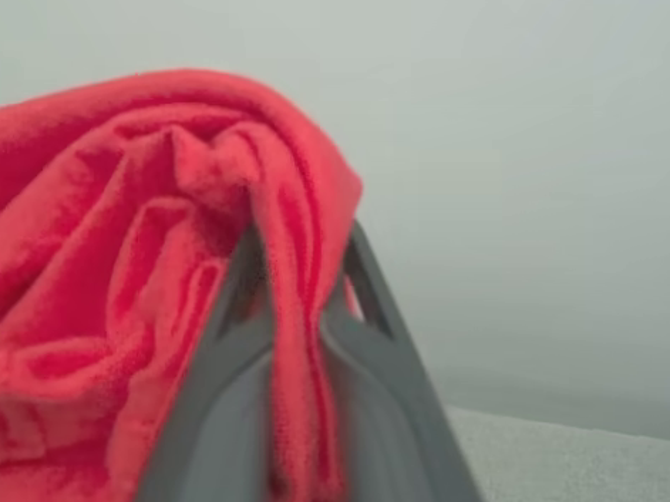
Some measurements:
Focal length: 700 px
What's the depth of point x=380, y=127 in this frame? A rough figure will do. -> Point x=380, y=127 appears at a camera distance of 68 centimeters.
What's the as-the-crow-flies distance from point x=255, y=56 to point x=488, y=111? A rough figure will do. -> A straight line from point x=255, y=56 to point x=488, y=111 would be 23 centimeters long.
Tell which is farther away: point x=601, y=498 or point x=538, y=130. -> Of point x=601, y=498 and point x=538, y=130, the one farther from the camera is point x=538, y=130.
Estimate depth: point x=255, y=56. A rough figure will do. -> In camera coordinates, point x=255, y=56 has a depth of 66 centimeters.
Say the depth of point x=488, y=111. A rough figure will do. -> Relative to the camera, point x=488, y=111 sits at a depth of 65 centimeters.
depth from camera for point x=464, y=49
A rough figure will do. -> Point x=464, y=49 appears at a camera distance of 62 centimeters.
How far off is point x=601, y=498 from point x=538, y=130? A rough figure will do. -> As the crow flies, point x=538, y=130 to point x=601, y=498 is 33 centimeters.
